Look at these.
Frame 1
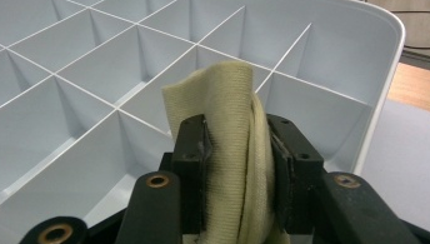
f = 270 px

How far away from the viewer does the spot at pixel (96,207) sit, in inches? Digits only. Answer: 6.8
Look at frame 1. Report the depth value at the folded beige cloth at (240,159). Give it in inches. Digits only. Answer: 3.3
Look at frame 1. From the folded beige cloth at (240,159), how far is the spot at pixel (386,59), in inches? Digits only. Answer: 6.1
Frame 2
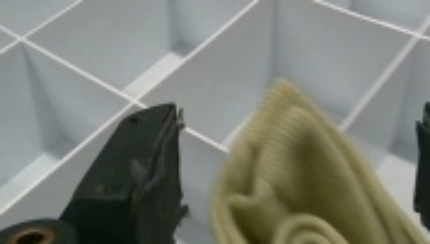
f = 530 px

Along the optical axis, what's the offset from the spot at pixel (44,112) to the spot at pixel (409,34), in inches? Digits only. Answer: -1.7
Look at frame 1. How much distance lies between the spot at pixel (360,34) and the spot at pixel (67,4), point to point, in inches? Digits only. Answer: 10.5
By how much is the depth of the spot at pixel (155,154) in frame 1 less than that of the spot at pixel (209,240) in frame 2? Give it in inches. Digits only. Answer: 1.1
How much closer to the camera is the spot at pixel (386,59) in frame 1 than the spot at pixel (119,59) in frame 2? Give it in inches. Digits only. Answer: 2.6
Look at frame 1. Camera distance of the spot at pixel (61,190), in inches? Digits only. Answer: 5.7
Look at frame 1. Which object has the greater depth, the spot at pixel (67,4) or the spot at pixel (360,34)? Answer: spot at pixel (67,4)
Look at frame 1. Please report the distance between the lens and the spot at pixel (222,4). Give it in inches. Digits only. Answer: 10.0
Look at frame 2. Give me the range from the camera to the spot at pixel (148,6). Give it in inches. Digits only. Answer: 9.8
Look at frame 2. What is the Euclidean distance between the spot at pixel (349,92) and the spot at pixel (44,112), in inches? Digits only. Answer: 5.0
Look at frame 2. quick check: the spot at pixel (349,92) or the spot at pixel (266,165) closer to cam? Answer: spot at pixel (266,165)
